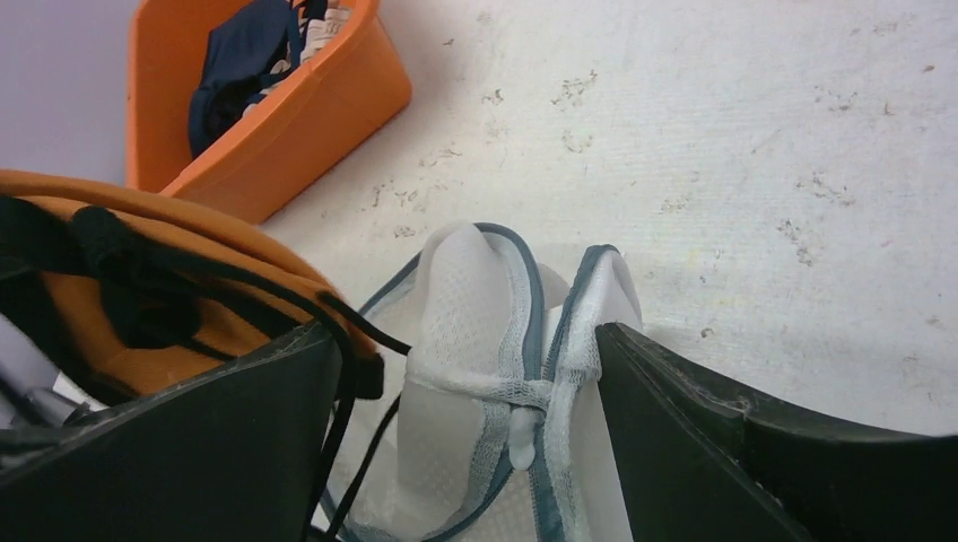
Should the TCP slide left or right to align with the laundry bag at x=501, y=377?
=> It's right for the laundry bag at x=501, y=377.
